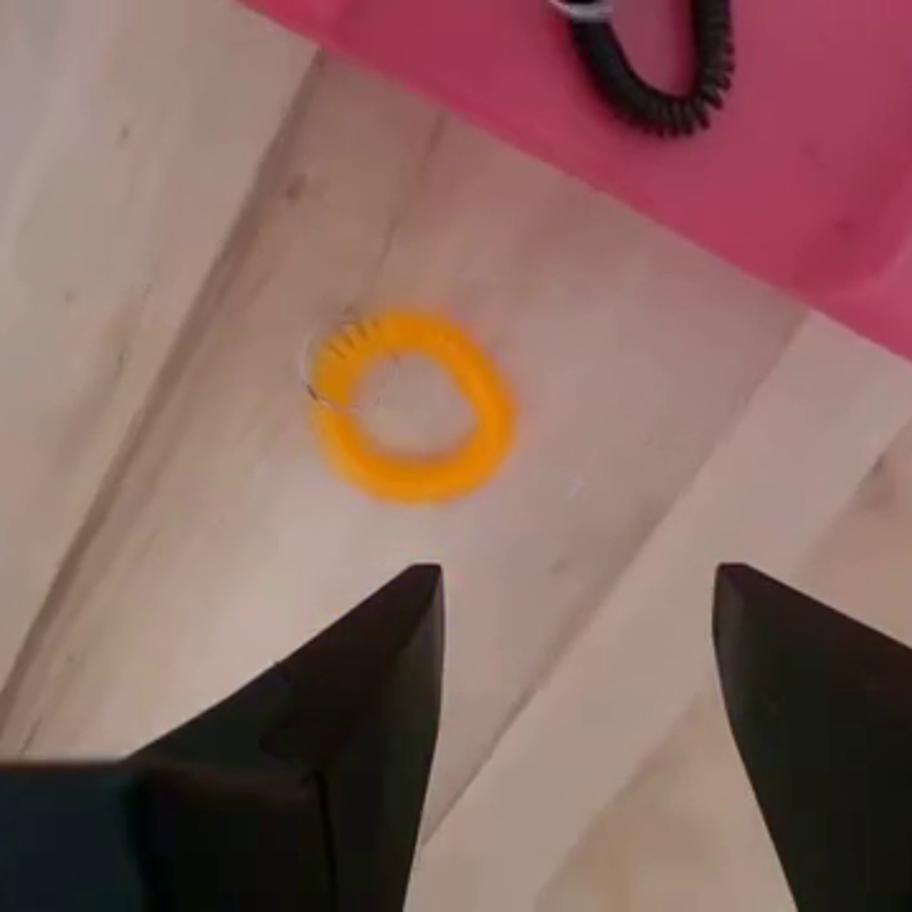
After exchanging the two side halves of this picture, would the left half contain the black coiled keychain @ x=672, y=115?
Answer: Yes.
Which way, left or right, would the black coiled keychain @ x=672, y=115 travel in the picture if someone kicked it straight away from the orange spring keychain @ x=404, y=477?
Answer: Right.
